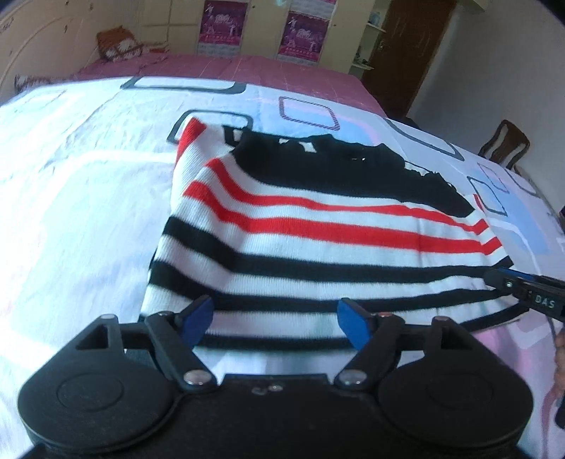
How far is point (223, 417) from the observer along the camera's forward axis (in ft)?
0.151

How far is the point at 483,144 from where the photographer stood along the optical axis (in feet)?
5.998

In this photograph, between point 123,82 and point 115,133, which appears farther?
point 123,82

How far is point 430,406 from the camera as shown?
0.144 feet

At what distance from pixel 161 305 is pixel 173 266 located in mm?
28

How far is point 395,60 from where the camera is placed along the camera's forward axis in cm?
233.7

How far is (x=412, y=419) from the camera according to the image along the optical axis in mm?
42

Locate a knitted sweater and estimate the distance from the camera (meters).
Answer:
[318,226], 0.219 meters

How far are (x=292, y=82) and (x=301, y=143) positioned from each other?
1165 mm

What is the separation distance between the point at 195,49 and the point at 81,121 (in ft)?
7.296

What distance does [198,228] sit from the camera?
180 millimetres

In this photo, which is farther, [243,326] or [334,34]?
[334,34]

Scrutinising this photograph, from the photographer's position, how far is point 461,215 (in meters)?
0.321

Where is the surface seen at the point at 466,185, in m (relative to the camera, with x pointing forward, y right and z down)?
(0.430, 0.388, -0.112)

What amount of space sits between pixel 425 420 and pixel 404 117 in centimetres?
374.5

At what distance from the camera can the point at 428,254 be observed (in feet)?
0.771

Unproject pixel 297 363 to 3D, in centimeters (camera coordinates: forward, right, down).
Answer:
(15.5, 1.3, 7.9)

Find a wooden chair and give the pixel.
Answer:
(505, 141)

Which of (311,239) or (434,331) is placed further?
(311,239)
